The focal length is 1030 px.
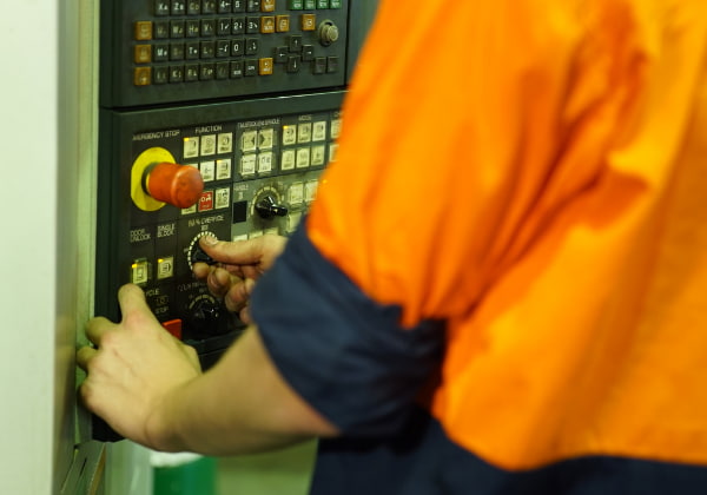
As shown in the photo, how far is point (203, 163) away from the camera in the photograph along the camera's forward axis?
954 millimetres

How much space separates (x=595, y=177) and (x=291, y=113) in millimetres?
517

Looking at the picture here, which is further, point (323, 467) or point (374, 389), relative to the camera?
point (323, 467)

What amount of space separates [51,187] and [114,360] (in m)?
0.15

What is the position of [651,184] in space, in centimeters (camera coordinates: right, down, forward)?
(15, -3, 53)

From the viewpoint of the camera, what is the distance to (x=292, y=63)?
100cm

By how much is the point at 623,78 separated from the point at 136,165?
494 millimetres

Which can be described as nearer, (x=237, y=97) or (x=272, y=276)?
(x=272, y=276)

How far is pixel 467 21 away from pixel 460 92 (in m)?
0.04

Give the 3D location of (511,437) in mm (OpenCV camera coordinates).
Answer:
(89, 107, 580)

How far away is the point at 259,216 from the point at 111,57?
9.5 inches

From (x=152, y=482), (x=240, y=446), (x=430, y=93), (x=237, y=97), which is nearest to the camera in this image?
(x=430, y=93)

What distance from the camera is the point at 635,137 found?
530 millimetres

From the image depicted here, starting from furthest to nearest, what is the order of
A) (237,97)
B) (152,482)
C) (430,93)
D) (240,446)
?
(152,482) → (237,97) → (240,446) → (430,93)

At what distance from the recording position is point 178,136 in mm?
924

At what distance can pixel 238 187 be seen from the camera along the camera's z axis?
0.99m

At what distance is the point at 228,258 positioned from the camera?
0.97 m

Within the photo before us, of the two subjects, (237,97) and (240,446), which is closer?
(240,446)

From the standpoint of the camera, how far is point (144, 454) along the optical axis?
4.42 feet

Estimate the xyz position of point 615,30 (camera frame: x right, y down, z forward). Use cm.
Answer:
(13, -11, 52)

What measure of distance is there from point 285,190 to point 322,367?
1.62 ft

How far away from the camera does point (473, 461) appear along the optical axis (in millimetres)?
602

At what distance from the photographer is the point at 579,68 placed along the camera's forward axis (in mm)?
519
